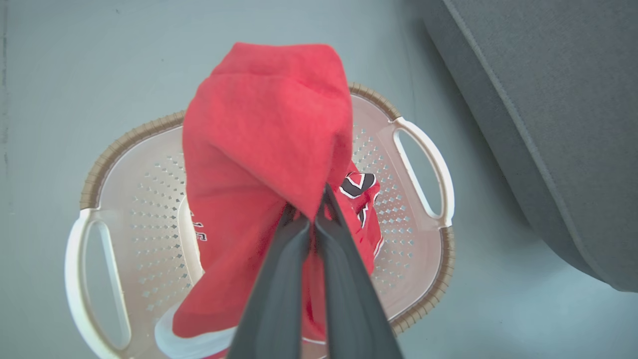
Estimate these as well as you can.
how far away is the floor near <75, 60> from the camera in this shot
[A] 21.3 centimeters [B] 35.4 centimeters

B

Checking: how far is the basket near <115, 149> from my camera right now?
[A] 28.1 centimeters [B] 19.2 centimeters [C] 41.1 centimeters [D] 60.2 centimeters

B

Is the spot at pixel <441, 60> less than 30 centimeters out from the lens?
[A] Yes [B] No

B

How far is the spot at pixel <585, 257> to the floor near <75, 60>?
[A] 20.3 centimeters [B] 76.5 centimeters [C] 31.6 centimeters [D] 49.2 centimeters

B

Where along the depth axis is the spot at pixel <585, 257>, counting from the camera?
[A] 15.6 centimeters [B] 4.8 centimeters [C] 28.1 centimeters [D] 8.6 centimeters

C

The spot at pixel <78, 184> is how far from the camera?
[A] 65.5 centimeters [B] 31.5 centimeters [C] 15.1 centimeters

B

What's the depth of the spot at pixel <453, 319> in this frame?
[A] 35.0 centimeters [B] 70.3 centimeters

A

Please tell me the depth of the spot at pixel <118, 167> as seen from the camera.
[A] 12.9 centimeters [B] 20.0 centimeters

B

